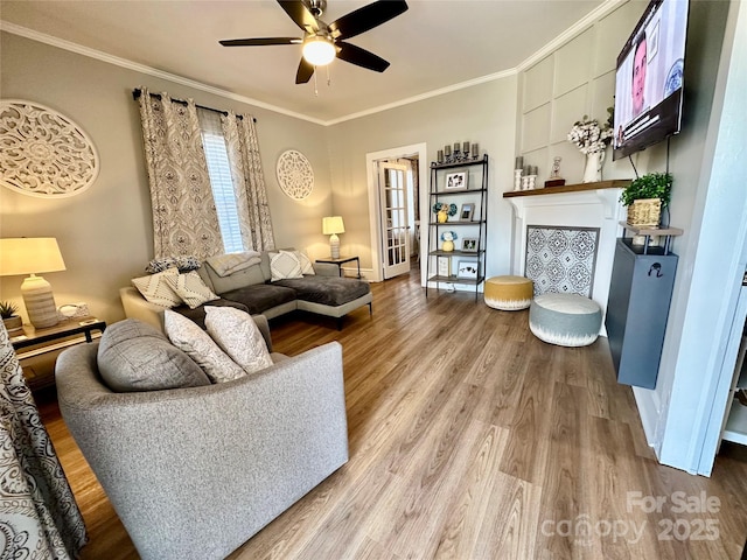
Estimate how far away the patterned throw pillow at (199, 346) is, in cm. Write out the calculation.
Edges: (164, 310), (238, 379)
Actual size ≈ 41.2 cm
Apparent size = sqrt((238 - 164)^2 + (379 - 310)^2) = 101 px
Focal length ≈ 300 px
Distance = focal length * actual size / apparent size = 300 * 41.2 / 101 = 122.4 cm
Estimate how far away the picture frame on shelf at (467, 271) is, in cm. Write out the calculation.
Edges: (458, 270), (478, 270)
Actual size ≈ 29.8 cm
Apparent size = 478 - 458 = 20 px
Distance = focal length * actual size / apparent size = 300 * 29.8 / 20 = 447.0 cm
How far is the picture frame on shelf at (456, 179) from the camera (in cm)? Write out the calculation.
Edges: (445, 180), (468, 180)
Actual size ≈ 32.4 cm
Apparent size = 468 - 445 = 23 px
Distance = focal length * actual size / apparent size = 300 * 32.4 / 23 = 422.6 cm
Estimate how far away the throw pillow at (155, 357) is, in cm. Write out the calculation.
Edges: (99, 374), (199, 366)
Actual size ≈ 33.4 cm
Apparent size = sqrt((199 - 99)^2 + (374 - 366)^2) = 100 px
Distance = focal length * actual size / apparent size = 300 * 33.4 / 100 = 100.2 cm
